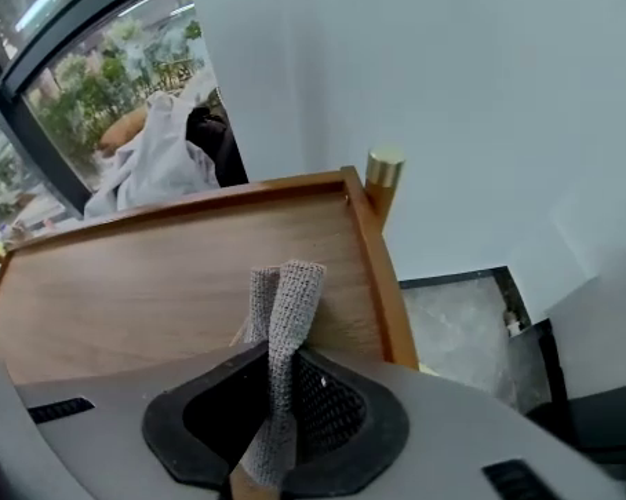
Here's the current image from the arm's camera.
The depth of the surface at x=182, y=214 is 17 centimetres.
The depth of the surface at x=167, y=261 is 15 centimetres.
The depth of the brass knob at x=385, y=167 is 13 centimetres.
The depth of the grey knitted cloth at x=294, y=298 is 10 centimetres.
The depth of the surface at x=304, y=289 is 10 centimetres.
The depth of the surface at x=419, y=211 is 48 centimetres.
